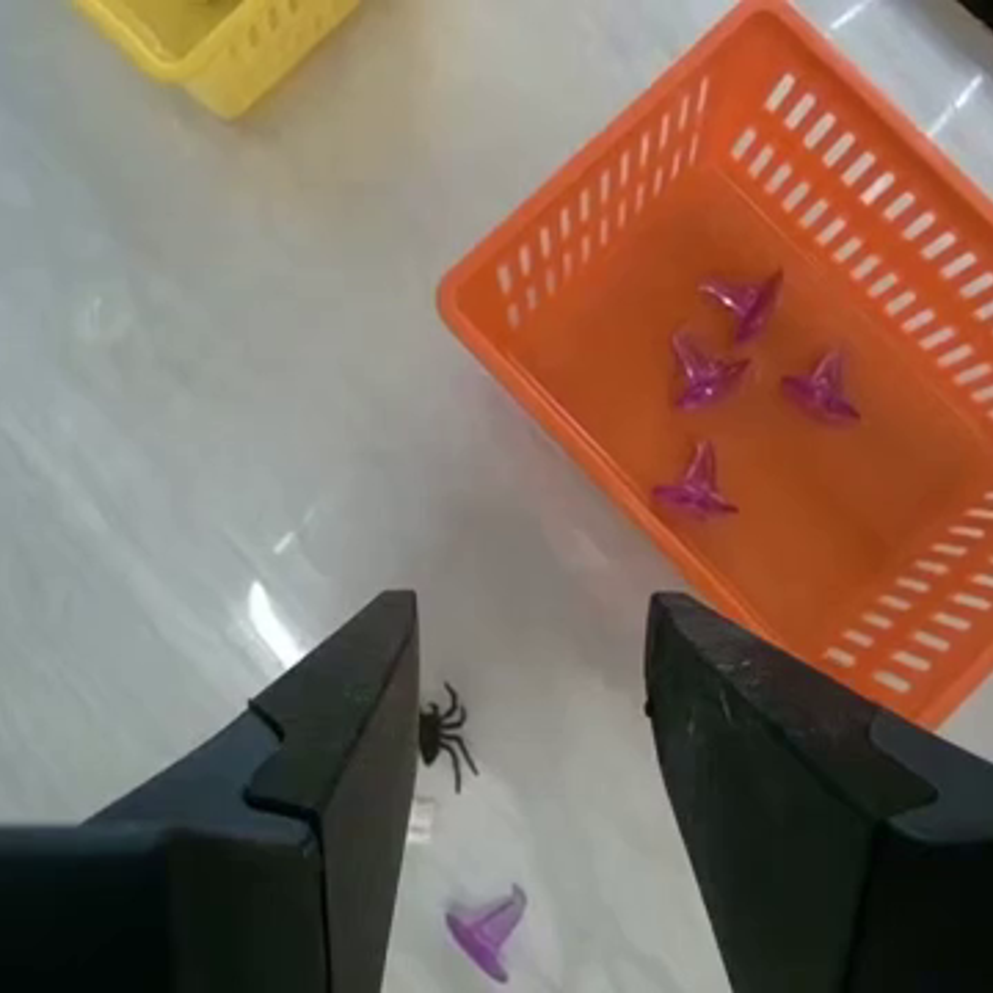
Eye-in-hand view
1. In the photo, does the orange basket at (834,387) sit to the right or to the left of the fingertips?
right
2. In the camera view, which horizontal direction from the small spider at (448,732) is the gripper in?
right
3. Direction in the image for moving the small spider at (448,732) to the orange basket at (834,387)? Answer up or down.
up
